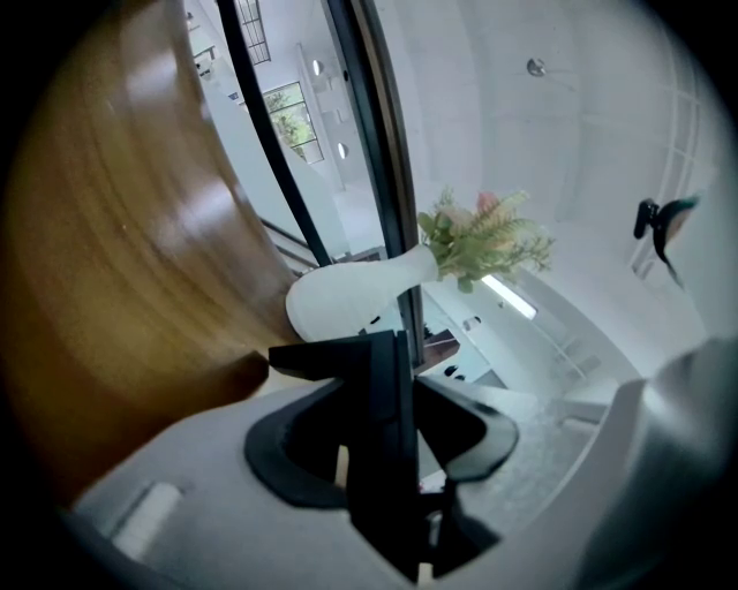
From where the camera stands, is the spot at (484, 299) or the spot at (445, 342) closer? Format: JSON Answer: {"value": "spot at (445, 342)"}
Estimate how far the spot at (482, 316) lies from the spot at (445, 342) in the physical scene. Answer in meters. Format: JSON Answer: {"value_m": 2.92}
the spot at (494, 347) further than 2m from cam
Format: JSON Answer: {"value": true}
Measure how far the spot at (397, 164) and the spot at (484, 299) are from each other. Answer in meters. Format: JSON Answer: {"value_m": 4.18}
